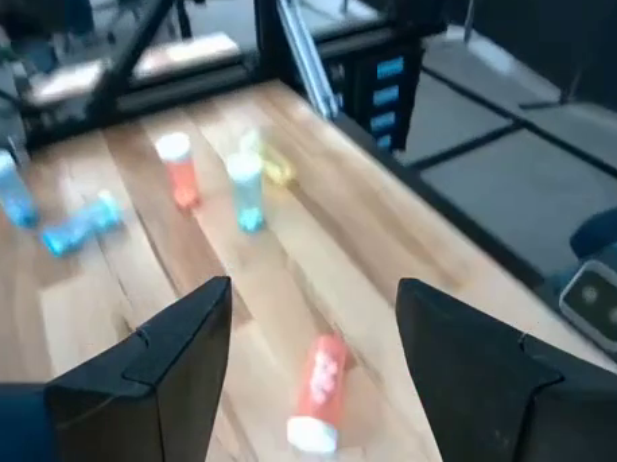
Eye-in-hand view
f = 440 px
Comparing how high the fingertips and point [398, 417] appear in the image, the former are higher.
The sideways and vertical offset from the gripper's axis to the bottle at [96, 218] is 16.9 centimetres left and 6.7 centimetres down.
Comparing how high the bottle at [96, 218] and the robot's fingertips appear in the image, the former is higher.
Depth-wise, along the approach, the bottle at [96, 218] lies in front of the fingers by 24.9 centimetres.
